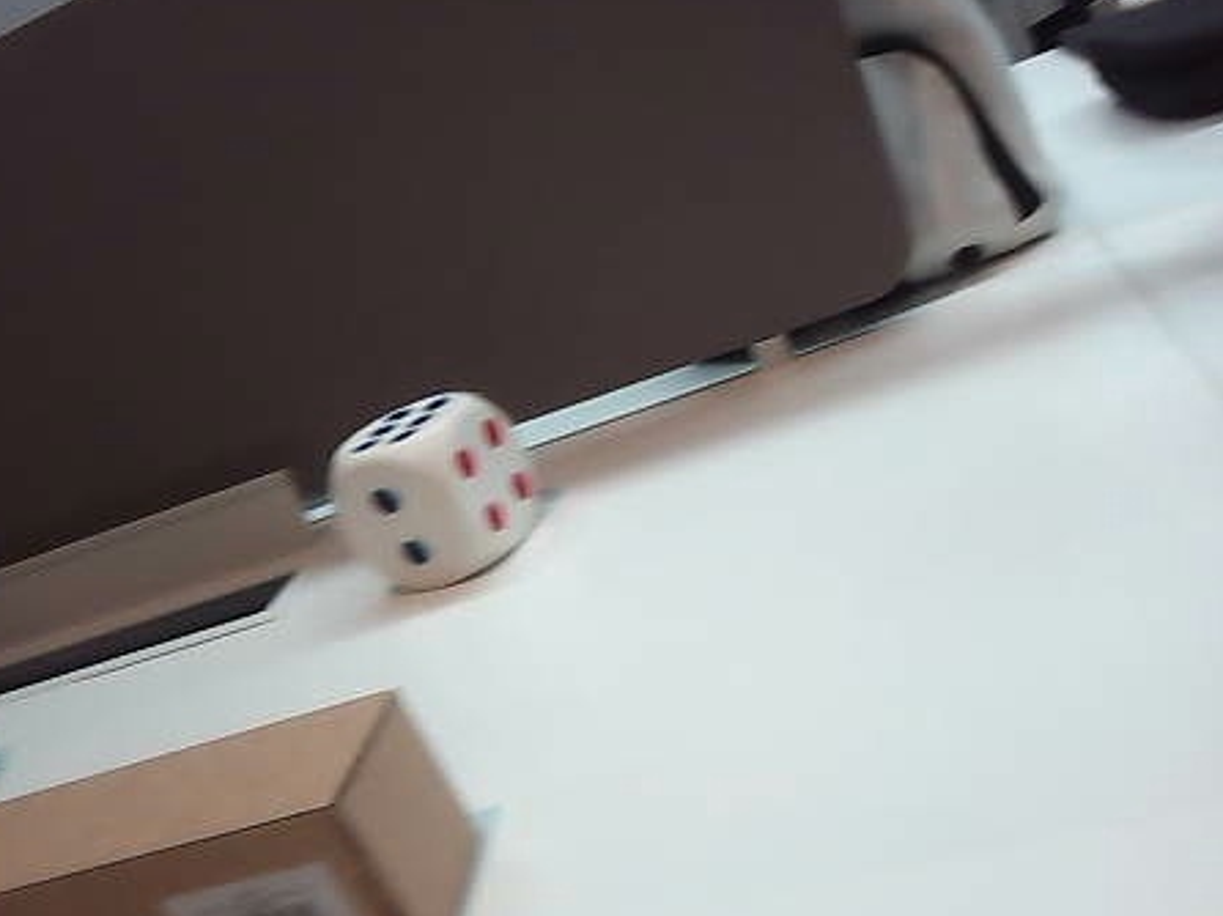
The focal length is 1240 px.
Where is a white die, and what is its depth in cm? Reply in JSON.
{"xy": [434, 484], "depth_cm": 63.1}
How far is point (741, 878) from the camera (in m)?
0.368
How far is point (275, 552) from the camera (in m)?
0.819
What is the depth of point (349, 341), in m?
0.781
